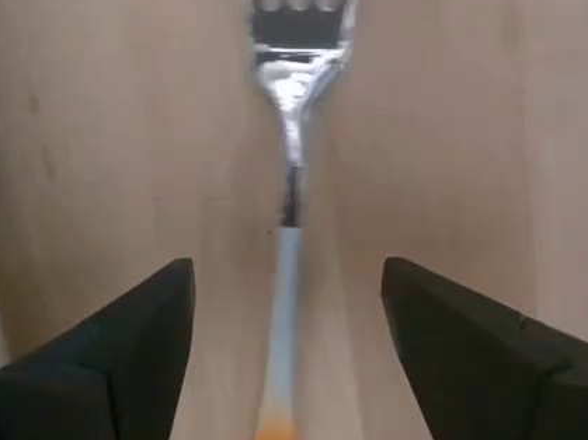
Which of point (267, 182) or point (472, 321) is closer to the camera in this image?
point (472, 321)

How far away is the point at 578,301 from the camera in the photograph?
5.36 inches

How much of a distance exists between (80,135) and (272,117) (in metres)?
0.054

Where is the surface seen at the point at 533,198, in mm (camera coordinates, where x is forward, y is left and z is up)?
(131, -65, 6)

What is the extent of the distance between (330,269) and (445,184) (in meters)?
0.039

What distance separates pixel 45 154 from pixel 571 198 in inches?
5.75

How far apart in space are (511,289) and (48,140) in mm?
137

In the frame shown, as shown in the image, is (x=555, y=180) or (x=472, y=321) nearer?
(x=472, y=321)

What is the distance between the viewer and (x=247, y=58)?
0.119 m

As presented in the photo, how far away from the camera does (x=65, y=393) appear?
49mm

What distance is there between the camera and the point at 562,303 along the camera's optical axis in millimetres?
136

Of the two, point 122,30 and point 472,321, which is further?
point 122,30

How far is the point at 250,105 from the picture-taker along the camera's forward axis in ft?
0.394

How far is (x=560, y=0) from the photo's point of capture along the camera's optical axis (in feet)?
0.407

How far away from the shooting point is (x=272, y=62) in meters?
0.118

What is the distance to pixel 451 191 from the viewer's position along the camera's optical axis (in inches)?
5.09

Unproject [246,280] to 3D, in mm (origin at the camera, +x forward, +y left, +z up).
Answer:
(128, 14, -17)

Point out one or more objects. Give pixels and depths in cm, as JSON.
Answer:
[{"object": "fork", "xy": [292, 136], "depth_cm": 12.3}]
